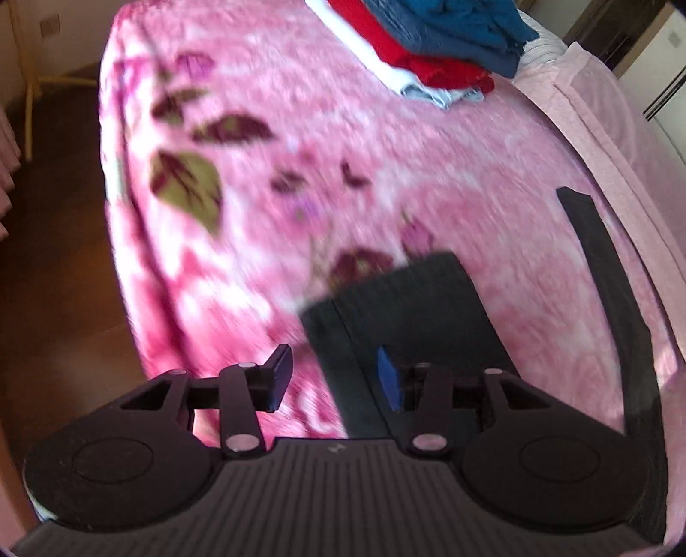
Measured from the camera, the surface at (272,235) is 200 mm away.
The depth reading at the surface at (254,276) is 185 mm.
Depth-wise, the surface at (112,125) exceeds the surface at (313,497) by 158 mm.
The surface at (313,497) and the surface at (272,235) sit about 171 mm from each other.
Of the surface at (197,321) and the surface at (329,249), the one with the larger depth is the surface at (329,249).
